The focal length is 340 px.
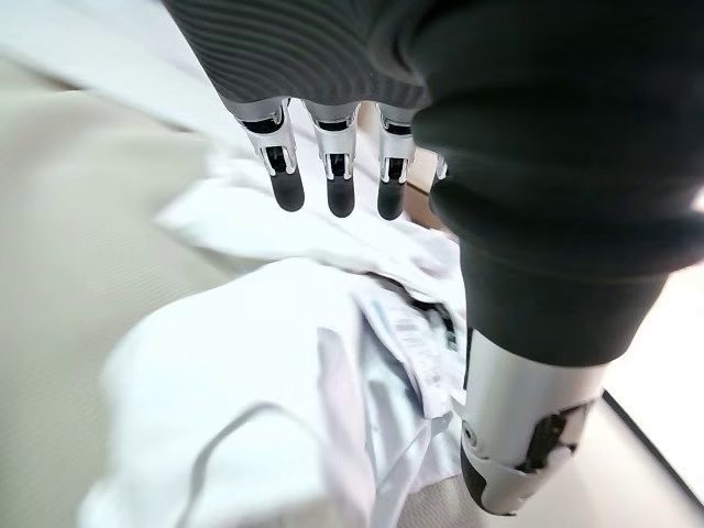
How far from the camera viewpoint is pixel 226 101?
3.83 inches

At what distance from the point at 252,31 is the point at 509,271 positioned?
0.217ft

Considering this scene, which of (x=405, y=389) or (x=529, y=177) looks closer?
(x=529, y=177)

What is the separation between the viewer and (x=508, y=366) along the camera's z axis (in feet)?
0.230

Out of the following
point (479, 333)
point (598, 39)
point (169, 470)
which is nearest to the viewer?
point (598, 39)

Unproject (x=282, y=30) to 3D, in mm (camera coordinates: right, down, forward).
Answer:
(-14, -47, 65)

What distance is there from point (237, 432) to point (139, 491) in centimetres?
4.1

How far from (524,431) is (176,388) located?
0.153 metres

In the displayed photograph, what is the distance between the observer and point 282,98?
0.323 ft

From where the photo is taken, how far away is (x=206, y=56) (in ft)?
0.259

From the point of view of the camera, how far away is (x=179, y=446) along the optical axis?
15.3 centimetres

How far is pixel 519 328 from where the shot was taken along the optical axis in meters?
0.065

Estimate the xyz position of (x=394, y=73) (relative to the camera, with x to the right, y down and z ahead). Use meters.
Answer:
(0.008, -0.046, 0.074)

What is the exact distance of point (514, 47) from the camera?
0.047 metres

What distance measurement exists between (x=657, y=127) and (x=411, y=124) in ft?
0.121

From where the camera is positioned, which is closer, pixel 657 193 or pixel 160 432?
pixel 657 193

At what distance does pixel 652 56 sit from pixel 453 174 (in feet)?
0.098

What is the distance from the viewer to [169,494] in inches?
5.43

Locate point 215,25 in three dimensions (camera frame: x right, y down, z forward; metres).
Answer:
(-0.028, -0.050, 0.067)

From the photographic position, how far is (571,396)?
71 millimetres

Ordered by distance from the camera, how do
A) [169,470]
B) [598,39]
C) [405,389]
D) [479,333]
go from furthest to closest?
[405,389] > [169,470] > [479,333] > [598,39]

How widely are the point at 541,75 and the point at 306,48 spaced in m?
0.046

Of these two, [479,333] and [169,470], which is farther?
[169,470]
